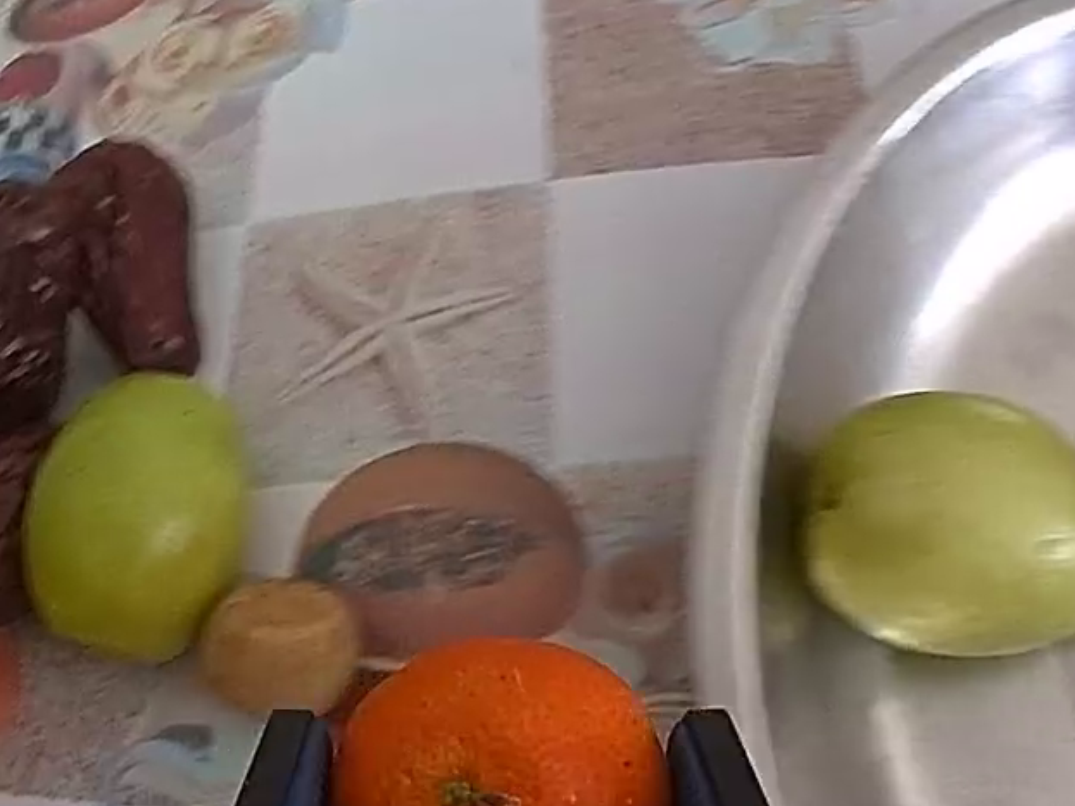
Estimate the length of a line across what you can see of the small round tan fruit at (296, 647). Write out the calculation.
Actual span ≈ 2.5 cm
Endpoints: (199, 647), (358, 647)
Apparent span = 358 - 199 = 159 px
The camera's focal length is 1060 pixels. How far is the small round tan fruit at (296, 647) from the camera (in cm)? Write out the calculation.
Distance from the camera = focal length · actual span / apparent span = 1060 · 2.5 / 159 = 16.7 cm
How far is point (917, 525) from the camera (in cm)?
12.8
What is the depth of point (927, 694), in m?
0.15
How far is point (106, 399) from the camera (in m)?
0.17
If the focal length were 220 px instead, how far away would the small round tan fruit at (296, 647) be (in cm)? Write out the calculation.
Distance from the camera = focal length · actual span / apparent span = 220 · 2.5 / 159 = 3.5 cm
